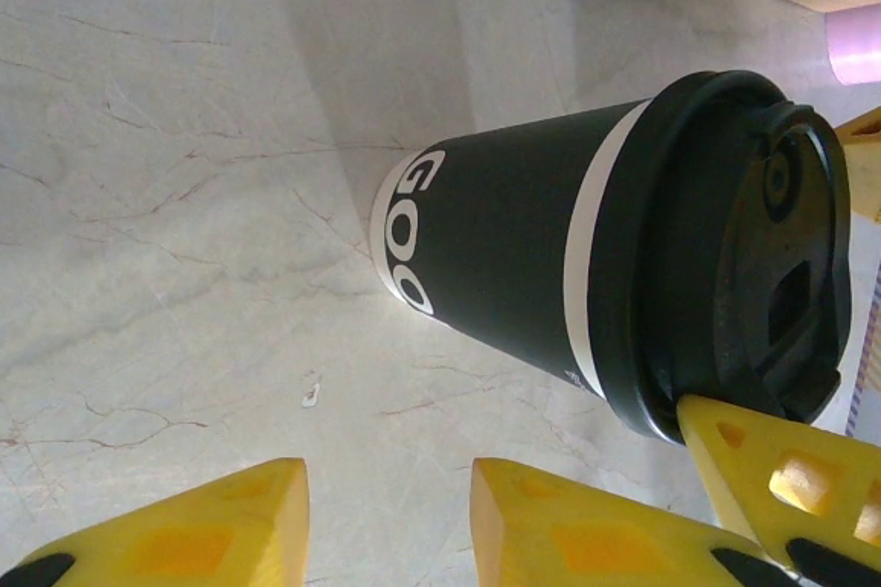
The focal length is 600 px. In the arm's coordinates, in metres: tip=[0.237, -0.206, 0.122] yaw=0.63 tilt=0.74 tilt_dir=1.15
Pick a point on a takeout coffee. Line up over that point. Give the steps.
Takeout coffee: at (515, 263)
Going straight down, the gripper lands at: (165, 353)
Offset right in the image ≈ 0.058 m
Offset up in the image ≈ 0.029 m
Image right, in the arm's axes = (cos(yaw), sin(yaw)) = (cos(0.63), sin(0.63)) = (0.808, 0.589)
Image up, in the arm's axes = (-sin(yaw), cos(yaw)) = (-0.589, 0.808)
Move = offset right × image right + offset up × image up = 0.058 × (0.808, 0.589) + 0.029 × (-0.589, 0.808) = (0.030, 0.058) m
New position = tip + move = (0.237, -0.206) + (0.030, 0.058) = (0.267, -0.148) m
Distance to move = √(0.030² + 0.058²) = 0.065 m
Lined up before the move (within 0.02 m)? 0.065 ≥ 0.02, so no
